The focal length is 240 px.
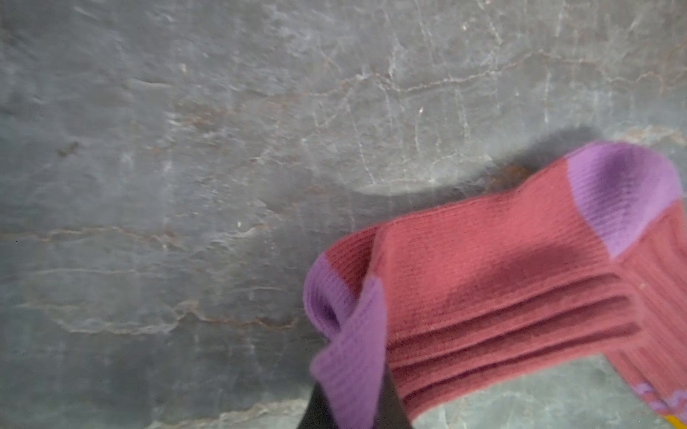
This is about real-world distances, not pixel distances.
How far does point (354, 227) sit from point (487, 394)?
108 millimetres

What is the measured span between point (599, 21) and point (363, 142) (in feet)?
0.45

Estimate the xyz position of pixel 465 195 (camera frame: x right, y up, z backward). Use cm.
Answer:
(5.4, 0.7, -11.0)

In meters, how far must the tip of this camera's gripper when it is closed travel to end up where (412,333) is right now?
0.03

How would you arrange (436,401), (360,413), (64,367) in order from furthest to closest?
1. (436,401)
2. (64,367)
3. (360,413)

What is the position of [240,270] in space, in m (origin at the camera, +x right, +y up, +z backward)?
(-0.040, -0.021, -0.093)

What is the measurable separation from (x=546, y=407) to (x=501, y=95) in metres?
0.16

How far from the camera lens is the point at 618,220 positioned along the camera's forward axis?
11.1 cm

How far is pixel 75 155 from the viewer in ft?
0.26

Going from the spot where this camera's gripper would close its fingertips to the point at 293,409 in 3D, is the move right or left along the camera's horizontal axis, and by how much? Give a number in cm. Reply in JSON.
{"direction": "left", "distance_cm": 2.2}

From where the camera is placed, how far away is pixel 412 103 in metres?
0.10

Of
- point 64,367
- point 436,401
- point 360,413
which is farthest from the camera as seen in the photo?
point 436,401

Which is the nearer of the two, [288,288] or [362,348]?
[362,348]

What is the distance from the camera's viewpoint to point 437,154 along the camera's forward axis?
0.11 metres

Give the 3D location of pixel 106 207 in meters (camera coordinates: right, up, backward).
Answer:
(-0.082, 0.001, -0.082)

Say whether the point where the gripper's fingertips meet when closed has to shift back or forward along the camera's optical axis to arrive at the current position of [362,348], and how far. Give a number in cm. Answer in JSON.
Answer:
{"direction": "back", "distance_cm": 2.4}

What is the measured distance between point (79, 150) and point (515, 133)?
17.2 cm

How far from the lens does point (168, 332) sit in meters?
0.09

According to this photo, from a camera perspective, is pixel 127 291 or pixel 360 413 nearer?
pixel 360 413

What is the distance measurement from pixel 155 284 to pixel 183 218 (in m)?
0.02

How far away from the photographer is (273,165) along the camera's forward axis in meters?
0.09

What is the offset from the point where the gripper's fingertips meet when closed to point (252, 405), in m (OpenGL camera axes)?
(-0.038, -0.023, -0.002)

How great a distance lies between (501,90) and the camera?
0.11 metres

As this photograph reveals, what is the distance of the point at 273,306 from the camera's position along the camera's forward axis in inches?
3.79

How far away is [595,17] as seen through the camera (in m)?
0.12

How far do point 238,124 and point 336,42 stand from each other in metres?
0.05

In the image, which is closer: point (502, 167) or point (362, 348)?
point (362, 348)
